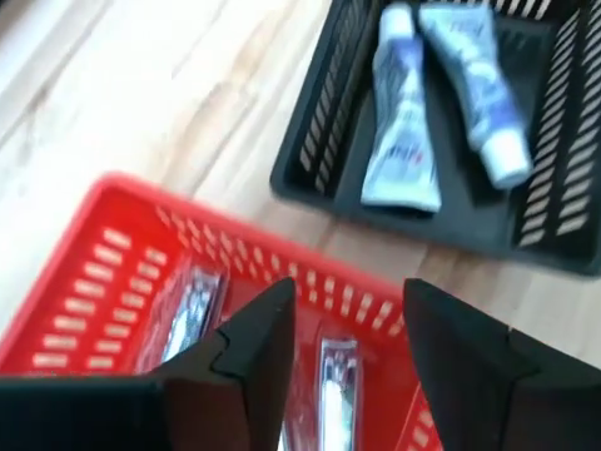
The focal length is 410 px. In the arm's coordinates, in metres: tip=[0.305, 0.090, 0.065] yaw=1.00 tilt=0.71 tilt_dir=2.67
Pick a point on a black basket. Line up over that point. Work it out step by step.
Black basket: pixel (544, 224)
Going straight down, the gripper lands at: (353, 323)
Error right in the picture: about 0.076 m
Error up in the picture: about 0.037 m
Picture right, in the arm's axes = (cos(yaw), sin(yaw)) = (cos(1.00), sin(1.00)) = (0.540, 0.841)
Picture up, in the arm's axes = (-sin(yaw), cos(yaw)) = (-0.841, 0.540)
Move = error right * picture right + error up * picture up = 0.076 * (0.540, 0.841) + 0.037 * (-0.841, 0.540) = (0.010, 0.084) m
Target = tip + move = (0.305, 0.090) + (0.010, 0.084) = (0.315, 0.174) m
Length of the move = sqrt(0.010^2 + 0.084^2) = 0.085 m
Lined up before moving (within 0.02 m)? 0.085 >= 0.02, so no
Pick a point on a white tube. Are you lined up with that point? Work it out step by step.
White tube: pixel (455, 24)
Going straight down, the gripper lands at: (353, 323)
Error right in the picture: about 0.055 m
Error up in the picture: about 0.141 m
Picture right, in the arm's axes = (cos(yaw), sin(yaw)) = (cos(1.00), sin(1.00)) = (0.540, 0.841)
Picture up, in the arm's axes = (-sin(yaw), cos(yaw)) = (-0.841, 0.540)
Move = error right * picture right + error up * picture up = 0.055 * (0.540, 0.841) + 0.141 * (-0.841, 0.540) = (-0.089, 0.122) m
Target = tip + move = (0.305, 0.090) + (-0.089, 0.122) = (0.216, 0.212) m
Length of the move = sqrt((-0.089)^2 + 0.122^2) = 0.151 m
Lined up (within 0.02 m)? 0.151 >= 0.02, so no
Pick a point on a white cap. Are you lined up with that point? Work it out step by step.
White cap: pixel (505, 149)
Going straight down, the gripper lands at: (353, 323)
Error right in the picture: about 0.066 m
Error up in the picture: about 0.070 m
Picture right, in the arm's axes = (cos(yaw), sin(yaw)) = (cos(1.00), sin(1.00)) = (0.540, 0.841)
Picture up, in the arm's axes = (-sin(yaw), cos(yaw)) = (-0.841, 0.540)
Move = error right * picture right + error up * picture up = 0.066 * (0.540, 0.841) + 0.070 * (-0.841, 0.540) = (-0.023, 0.093) m
Target = tip + move = (0.305, 0.090) + (-0.023, 0.093) = (0.282, 0.183) m
Length of the move = sqrt((-0.023)^2 + 0.093^2) = 0.096 m
Lined up (within 0.02 m)? 0.096 >= 0.02, so no
